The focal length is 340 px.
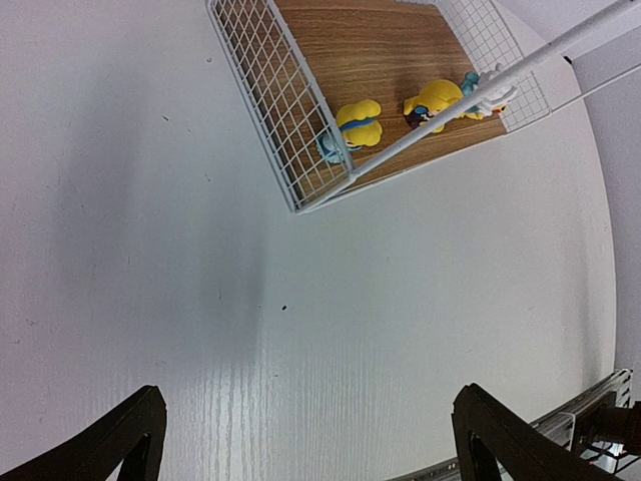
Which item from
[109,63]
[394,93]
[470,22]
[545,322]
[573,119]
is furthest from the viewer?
[573,119]

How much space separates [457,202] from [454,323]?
0.376ft

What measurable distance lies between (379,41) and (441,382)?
0.324 meters

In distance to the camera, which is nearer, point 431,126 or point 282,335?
point 431,126

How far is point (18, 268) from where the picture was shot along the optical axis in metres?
0.160

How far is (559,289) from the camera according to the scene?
377 mm

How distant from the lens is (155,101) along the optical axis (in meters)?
0.214

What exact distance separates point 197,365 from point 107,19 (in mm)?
274

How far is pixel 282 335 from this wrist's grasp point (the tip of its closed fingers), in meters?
0.132

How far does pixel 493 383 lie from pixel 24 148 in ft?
1.503

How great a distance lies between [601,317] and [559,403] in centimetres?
20.8

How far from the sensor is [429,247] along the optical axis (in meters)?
0.286

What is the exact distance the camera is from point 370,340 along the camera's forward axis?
0.249m

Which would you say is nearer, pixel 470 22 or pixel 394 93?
pixel 394 93

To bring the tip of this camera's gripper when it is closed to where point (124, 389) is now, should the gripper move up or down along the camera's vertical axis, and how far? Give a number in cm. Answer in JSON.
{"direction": "down", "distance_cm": 4.3}

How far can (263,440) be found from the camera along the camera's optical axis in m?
0.204

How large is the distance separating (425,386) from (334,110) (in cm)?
24.1

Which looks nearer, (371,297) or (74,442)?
(74,442)

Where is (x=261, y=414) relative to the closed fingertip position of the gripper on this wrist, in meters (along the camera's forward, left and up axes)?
(0.114, 0.033, -0.068)

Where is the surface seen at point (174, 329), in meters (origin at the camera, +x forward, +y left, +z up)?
(0.196, 0.085, -0.059)

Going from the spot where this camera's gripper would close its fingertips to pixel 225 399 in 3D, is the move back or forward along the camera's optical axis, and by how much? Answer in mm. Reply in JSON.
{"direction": "forward", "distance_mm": 108}

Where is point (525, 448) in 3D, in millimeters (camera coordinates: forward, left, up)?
(56, -48, -48)

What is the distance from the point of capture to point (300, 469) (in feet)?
0.687

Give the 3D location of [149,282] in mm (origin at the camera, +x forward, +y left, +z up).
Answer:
(195, 100, -29)

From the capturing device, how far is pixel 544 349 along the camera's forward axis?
34.5 centimetres

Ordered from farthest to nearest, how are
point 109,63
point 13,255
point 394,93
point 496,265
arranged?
point 496,265
point 394,93
point 109,63
point 13,255

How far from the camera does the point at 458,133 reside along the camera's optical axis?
0.313 meters
